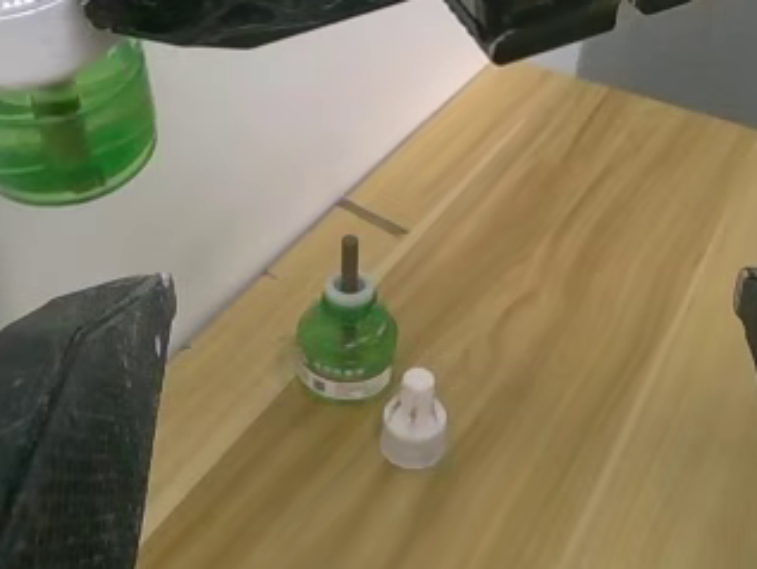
- If you reflected this image in a mirror held along its bottom edge, would the reflection show the green liquid bottle at <51, 127> to the left or right of the small white cap at <411, 421>?
= left
- If the photo were rotated 180 degrees, which side of the small white cap at <411, 421> would the green liquid bottle at <51, 127> be on, left or right?
= right
- In a top-to-bottom list of what's in the photo, would the small white cap at <411, 421> be placed after the green liquid bottle at <51, 127>?
= yes
